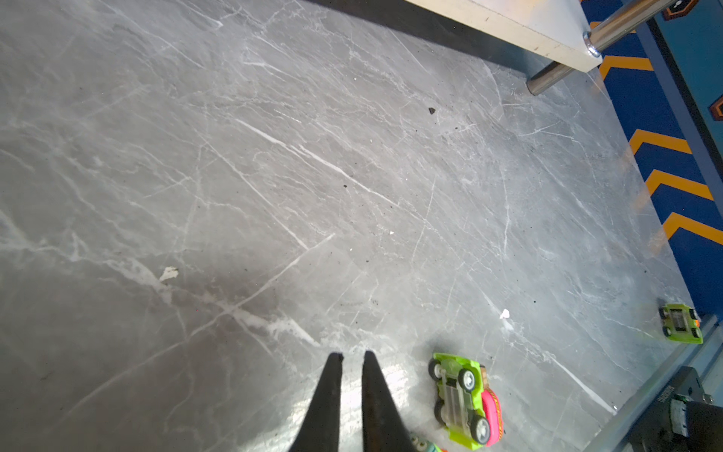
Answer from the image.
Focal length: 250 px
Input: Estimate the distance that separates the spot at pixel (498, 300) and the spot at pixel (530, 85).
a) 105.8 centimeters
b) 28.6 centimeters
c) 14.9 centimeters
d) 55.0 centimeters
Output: b
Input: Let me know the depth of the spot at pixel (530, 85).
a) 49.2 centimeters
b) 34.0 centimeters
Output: b
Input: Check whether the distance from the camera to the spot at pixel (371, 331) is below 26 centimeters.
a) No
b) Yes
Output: b
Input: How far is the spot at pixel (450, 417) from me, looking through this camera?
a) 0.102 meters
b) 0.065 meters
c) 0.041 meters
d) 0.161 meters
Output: d
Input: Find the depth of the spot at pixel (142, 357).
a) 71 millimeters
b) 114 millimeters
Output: b
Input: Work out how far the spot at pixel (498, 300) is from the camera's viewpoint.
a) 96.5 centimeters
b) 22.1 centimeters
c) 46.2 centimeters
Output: b
